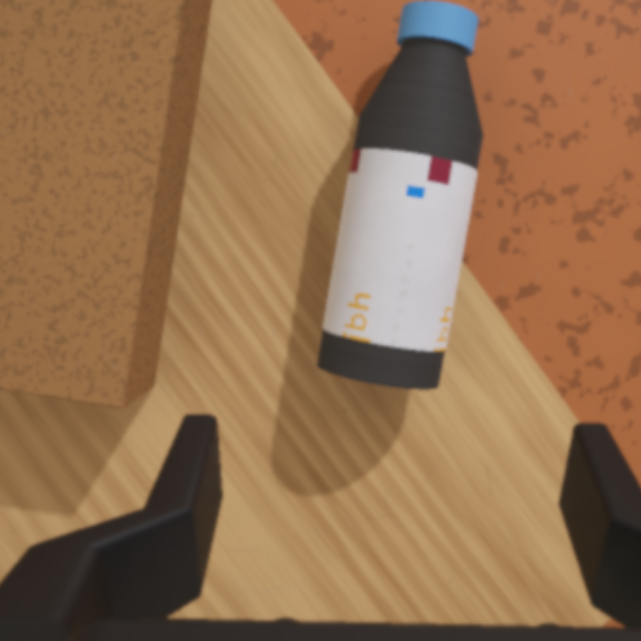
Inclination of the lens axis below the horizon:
85 degrees
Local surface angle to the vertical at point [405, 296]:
82 degrees
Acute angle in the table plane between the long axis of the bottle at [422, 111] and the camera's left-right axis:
81 degrees
